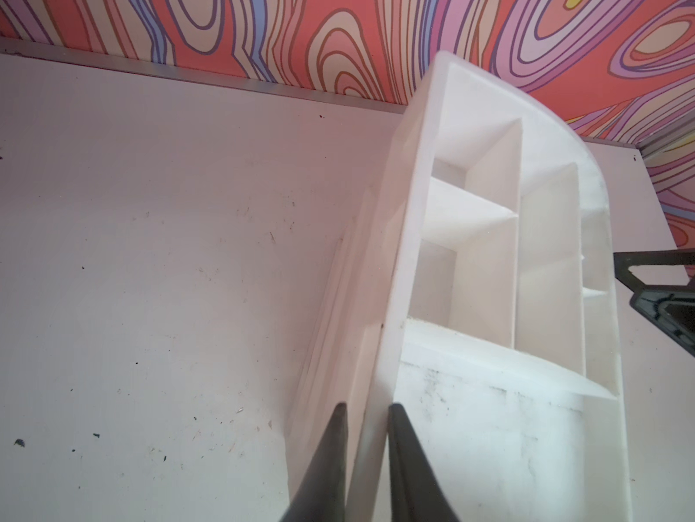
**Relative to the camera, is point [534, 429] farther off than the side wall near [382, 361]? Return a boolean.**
True

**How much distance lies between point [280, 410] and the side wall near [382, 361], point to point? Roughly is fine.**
28 centimetres

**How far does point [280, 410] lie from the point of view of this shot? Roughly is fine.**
32 centimetres

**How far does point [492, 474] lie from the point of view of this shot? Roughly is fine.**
15 centimetres

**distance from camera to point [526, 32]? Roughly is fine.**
40 centimetres

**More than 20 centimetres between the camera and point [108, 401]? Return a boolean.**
True

